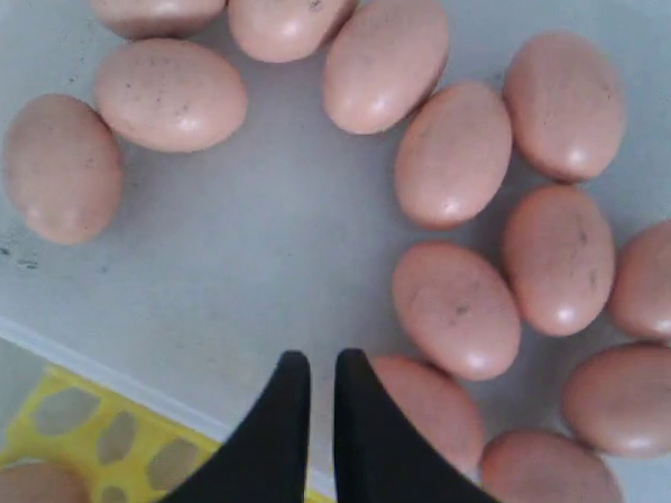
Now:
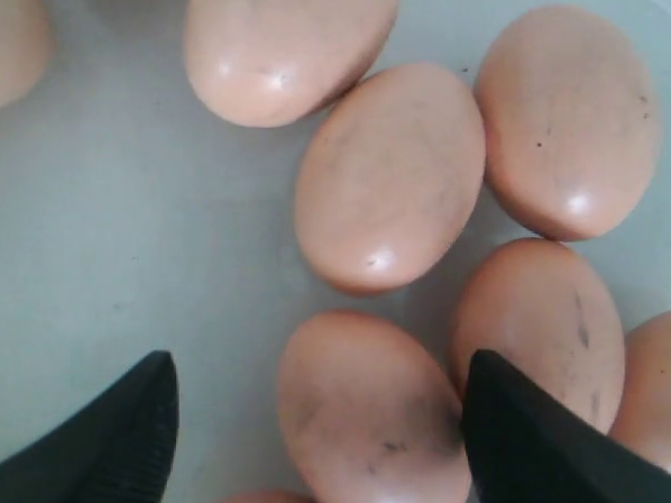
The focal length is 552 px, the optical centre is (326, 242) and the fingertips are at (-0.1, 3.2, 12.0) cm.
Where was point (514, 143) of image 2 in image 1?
[530, 123]
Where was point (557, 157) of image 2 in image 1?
[556, 130]
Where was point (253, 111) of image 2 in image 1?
[367, 124]
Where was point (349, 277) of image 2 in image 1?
[433, 218]
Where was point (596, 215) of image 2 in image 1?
[586, 164]
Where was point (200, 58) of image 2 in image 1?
[334, 98]
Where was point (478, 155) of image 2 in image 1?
[507, 134]
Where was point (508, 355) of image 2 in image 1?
[535, 255]
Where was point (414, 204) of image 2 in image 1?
[470, 167]
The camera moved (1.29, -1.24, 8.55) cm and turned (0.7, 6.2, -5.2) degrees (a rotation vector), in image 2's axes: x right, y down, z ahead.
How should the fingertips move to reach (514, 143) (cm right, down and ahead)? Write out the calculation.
Same point in image 1: (530, 123)
Lens distortion: small
Without the rotation = (530, 123) rotated by (-0.7, -6.2, 5.2) degrees = (473, 150)
Shift in x = 473 - 514 = -41 px
Pixels from centre = 473 - 326 = 147 px
Depth = (focal length × move right - pixels from centre × move ahead) / shift = (552 × 1.29 - 147 × 8.55) / (-41) = (712.08 - 1256.85) / (-41) = -544.77 / (-41) = 13.3 cm
Right of the camera = (x - centre x) × depth / focal length = (514 - 326) × 13.3 / 552 = 4.5 cm
Down from the camera = (y - centre y) × depth / focal length = (143 - 242) × 13.3 / 552 = -2.4 cm
From the fingertips = (right, down, depth) - fingertips = (4.5, -2.4, 13.3) - (-0.1, 3.2, 12.0) = (4.6, -5.6, 1.3) cm
Between the fingers? no
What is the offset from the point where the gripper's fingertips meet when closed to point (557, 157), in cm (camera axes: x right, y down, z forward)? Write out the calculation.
Same point in image 1: (556, 130)
Lens distortion: small
Without the rotation = (556, 130) rotated by (-0.7, -6.2, 5.2) degrees = (497, 159)
Shift in x = 497 - 557 = -60 px
Pixels from centre = 497 - 326 = 171 px
Depth = (focal length × move right - pixels from centre × move ahead) / shift = (552 × 1.29 - 171 × 8.55) / (-60) = (712.08 - 1462.05) / (-60) = -749.97 / (-60) = 12.5 cm
Right of the camera = (x - centre x) × depth / focal length = (557 - 326) × 12.5 / 552 = 5.2 cm
Down from the camera = (y - centre y) × depth / focal length = (157 - 242) × 12.5 / 552 = -1.9 cm
From the fingertips = (right, down, depth) - fingertips = (5.2, -1.9, 12.5) - (-0.1, 3.2, 12.0) = (5.3, -5.1, 0.5) cm
Between the fingers? no
